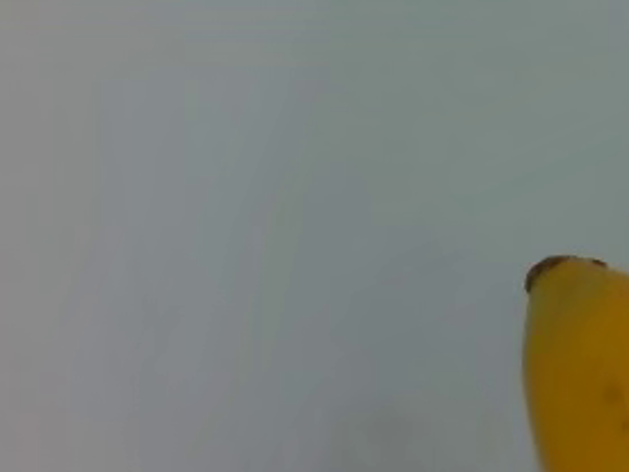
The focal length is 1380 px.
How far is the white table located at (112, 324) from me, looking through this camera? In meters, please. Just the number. 0.359
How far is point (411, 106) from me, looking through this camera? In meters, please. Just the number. 0.396
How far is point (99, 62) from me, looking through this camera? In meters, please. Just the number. 0.441
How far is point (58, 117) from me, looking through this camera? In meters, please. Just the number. 0.425
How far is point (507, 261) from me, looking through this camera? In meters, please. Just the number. 0.345
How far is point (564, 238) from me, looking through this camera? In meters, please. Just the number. 0.346
